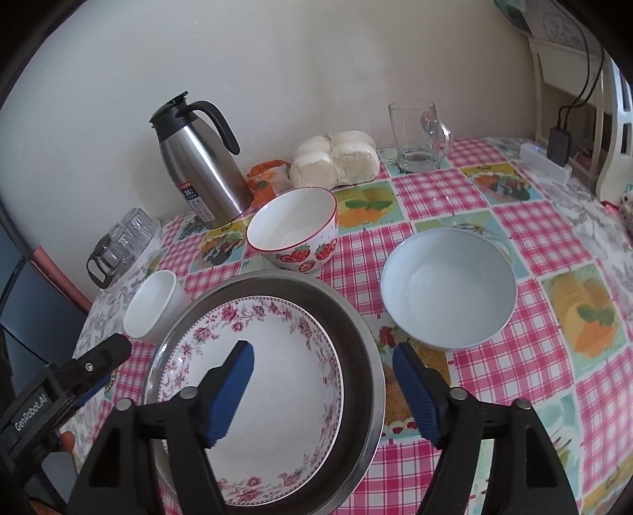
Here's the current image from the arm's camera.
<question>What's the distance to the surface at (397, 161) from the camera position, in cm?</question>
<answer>38.0 cm</answer>
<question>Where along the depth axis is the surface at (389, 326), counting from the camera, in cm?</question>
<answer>22.0 cm</answer>
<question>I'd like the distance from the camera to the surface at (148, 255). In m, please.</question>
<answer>0.511 m</answer>
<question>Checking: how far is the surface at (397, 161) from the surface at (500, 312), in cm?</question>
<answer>33.2 cm</answer>
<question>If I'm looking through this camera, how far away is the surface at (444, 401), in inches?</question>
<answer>2.7 in</answer>
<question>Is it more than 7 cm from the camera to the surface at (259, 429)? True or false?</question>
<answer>True</answer>
